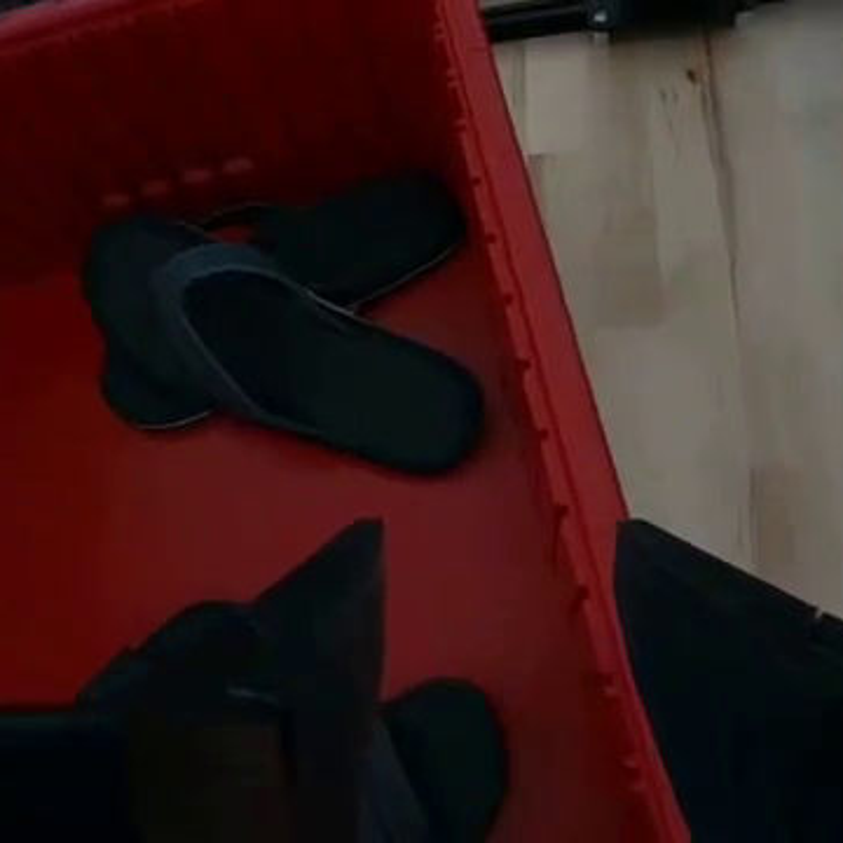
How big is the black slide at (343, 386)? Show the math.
Real span ~ 22.7 cm
Opposite edges: (152, 279), (464, 455)
Span in pixels = sqrt((464 - 152)**2 + (455 - 279)**2) = 358 px
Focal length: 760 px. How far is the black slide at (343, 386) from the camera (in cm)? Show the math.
Depth = focal length * real span / span in pixels = 760 * 22.7 / 358 = 48.2 cm
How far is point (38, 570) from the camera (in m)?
0.533
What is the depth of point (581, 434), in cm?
30.1
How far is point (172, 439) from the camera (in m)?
0.551
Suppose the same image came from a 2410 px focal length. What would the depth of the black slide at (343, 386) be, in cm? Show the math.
Depth = focal length * real span / span in pixels = 2410 * 22.7 / 358 = 152.8 cm
